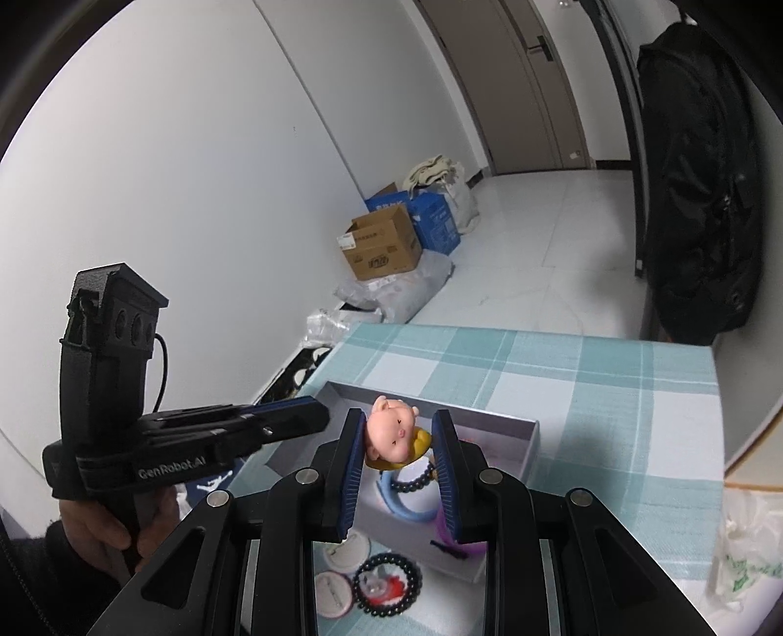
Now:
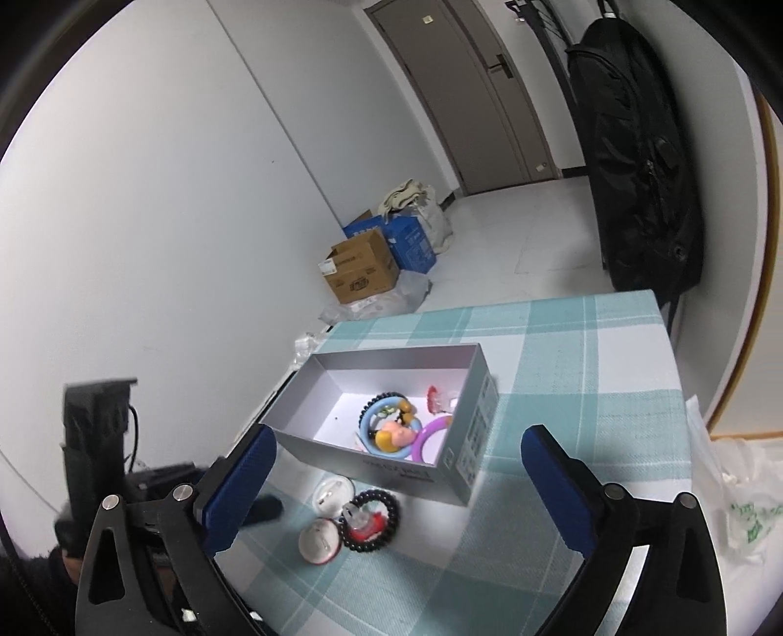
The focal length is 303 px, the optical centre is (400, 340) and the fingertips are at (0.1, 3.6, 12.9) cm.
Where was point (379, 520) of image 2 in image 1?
[397, 588]
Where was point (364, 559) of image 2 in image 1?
[377, 622]
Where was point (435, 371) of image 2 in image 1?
[481, 432]
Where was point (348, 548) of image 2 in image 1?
[361, 609]
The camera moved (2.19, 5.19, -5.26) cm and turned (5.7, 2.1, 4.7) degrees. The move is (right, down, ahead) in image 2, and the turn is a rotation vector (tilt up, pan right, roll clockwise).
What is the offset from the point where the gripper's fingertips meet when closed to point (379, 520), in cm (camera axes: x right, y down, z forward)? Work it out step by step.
In image 1: (397, 588)
Lens distortion: too large to triangulate
Depth ≈ 18.7 cm
Right of the camera ≈ -1.4 cm
Down from the camera ≈ 12.8 cm
From the fingertips = (right, down, depth) - fingertips = (-1.4, 12.8, 18.7) - (0.1, 3.6, 12.9) = (-1.5, 9.2, 5.8) cm
Between the fingers? no
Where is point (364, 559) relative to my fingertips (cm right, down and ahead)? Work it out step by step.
In image 1: (377, 622)
Lens distortion: too large to triangulate
Depth ≈ 17.0 cm
Right of the camera ≈ -2.5 cm
Down from the camera ≈ 15.4 cm
From the fingertips = (right, down, depth) - fingertips = (-2.5, 15.4, 17.0) - (0.1, 3.6, 12.9) = (-2.6, 11.8, 4.1) cm
Between the fingers? no
